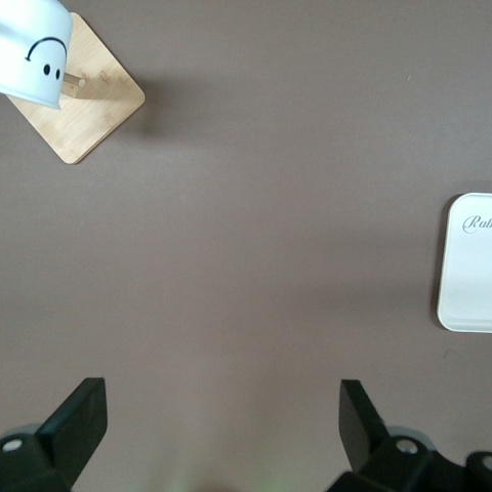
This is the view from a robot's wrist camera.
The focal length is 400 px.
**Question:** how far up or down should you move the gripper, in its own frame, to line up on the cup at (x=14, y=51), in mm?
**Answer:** 209 mm up

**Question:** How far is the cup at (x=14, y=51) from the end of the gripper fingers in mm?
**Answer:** 326 mm

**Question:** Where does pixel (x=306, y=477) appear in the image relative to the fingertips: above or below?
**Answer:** below

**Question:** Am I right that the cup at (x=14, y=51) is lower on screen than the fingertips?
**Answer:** no

